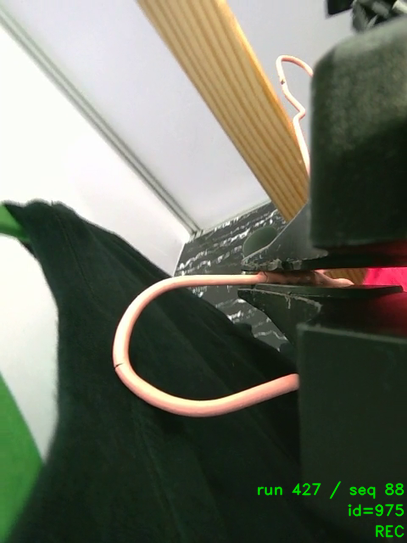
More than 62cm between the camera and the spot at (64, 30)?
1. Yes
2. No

1

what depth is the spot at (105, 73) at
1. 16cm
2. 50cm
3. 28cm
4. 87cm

4

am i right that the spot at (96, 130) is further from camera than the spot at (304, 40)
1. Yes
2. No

1

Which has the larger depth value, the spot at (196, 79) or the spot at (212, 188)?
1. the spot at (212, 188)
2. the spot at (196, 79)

1

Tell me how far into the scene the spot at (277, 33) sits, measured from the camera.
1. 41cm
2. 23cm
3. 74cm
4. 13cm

3

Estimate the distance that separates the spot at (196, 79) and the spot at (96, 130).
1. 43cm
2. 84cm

2

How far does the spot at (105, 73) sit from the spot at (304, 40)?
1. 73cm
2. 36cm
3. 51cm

3

